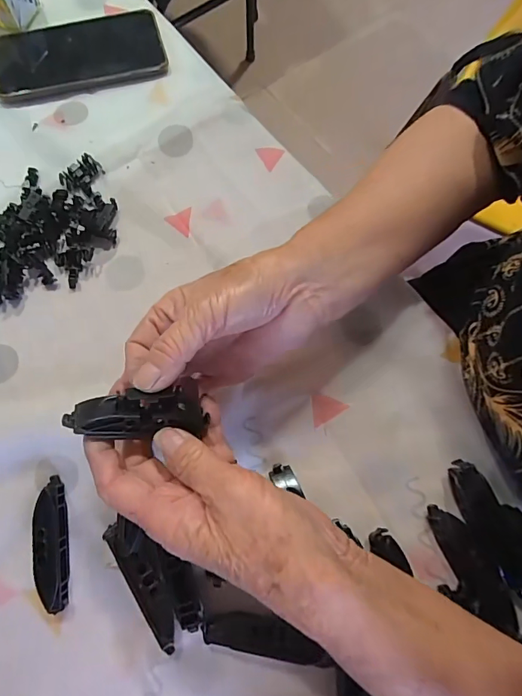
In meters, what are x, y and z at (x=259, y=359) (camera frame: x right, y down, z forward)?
(-0.006, 0.005, 0.274)

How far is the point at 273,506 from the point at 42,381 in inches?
8.01

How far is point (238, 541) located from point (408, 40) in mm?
1429

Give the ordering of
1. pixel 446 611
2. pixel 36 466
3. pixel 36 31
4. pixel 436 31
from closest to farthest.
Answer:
1. pixel 446 611
2. pixel 36 466
3. pixel 36 31
4. pixel 436 31

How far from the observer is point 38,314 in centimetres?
31.7

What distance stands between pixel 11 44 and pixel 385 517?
0.517 m

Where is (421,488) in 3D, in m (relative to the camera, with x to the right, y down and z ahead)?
(0.104, 0.096, 0.342)

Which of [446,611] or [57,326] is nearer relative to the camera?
[446,611]

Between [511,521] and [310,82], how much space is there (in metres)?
1.153

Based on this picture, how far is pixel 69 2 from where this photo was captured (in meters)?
0.373

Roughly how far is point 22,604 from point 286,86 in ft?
4.025

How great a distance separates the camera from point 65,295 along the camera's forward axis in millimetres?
324

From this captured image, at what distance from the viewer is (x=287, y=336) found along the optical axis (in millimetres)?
265

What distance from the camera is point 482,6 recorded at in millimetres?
1250

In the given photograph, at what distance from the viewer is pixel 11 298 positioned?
1.022ft

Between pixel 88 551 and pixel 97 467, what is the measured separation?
0.104 m

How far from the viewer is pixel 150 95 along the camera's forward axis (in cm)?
37.0

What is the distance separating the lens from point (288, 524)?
8.25 inches

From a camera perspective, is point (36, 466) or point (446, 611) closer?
point (446, 611)

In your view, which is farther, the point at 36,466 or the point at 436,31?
the point at 436,31

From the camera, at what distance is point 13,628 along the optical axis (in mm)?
267

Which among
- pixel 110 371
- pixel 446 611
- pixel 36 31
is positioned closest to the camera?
pixel 446 611

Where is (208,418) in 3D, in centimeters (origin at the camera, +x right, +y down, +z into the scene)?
(-3.7, 4.1, 26.4)
